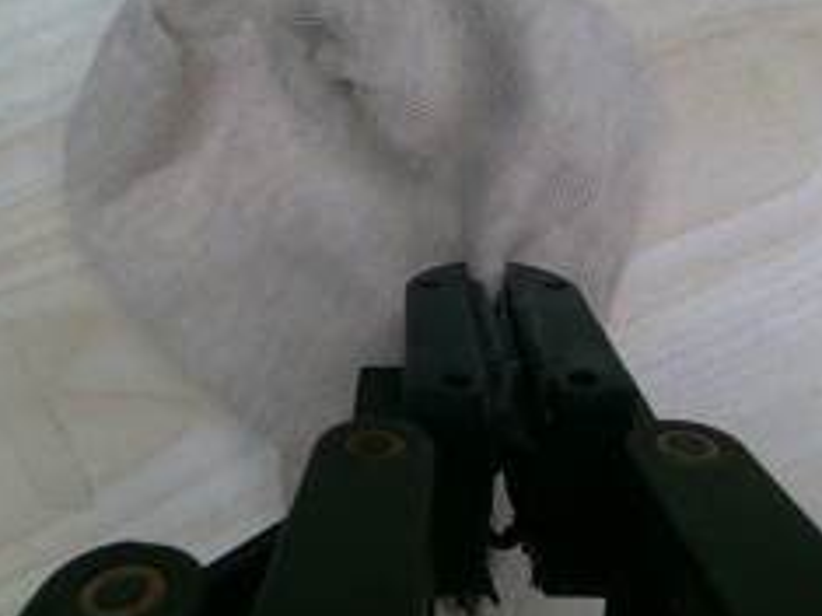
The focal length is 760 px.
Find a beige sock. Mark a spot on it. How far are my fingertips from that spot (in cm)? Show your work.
Where the fingertips would meet: pixel (484, 341), depth ≈ 11.4 cm
Beige sock: pixel (344, 201), depth ≈ 10.9 cm
Forward = object depth - fingertip depth = 10.9 - 11.4 = -0.5 cm
Right of the fingertips ≈ -2.0 cm
Down from the fingertips ≈ -2.0 cm
Total distance = sqrt(forward^2 + right^2 + down^2) = sqrt((-0.5)^2 + (-2.0)^2 + (-2.0)^2) = 2.9 cm
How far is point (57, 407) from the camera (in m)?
0.132
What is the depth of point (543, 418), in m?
0.080
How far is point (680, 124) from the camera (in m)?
0.129
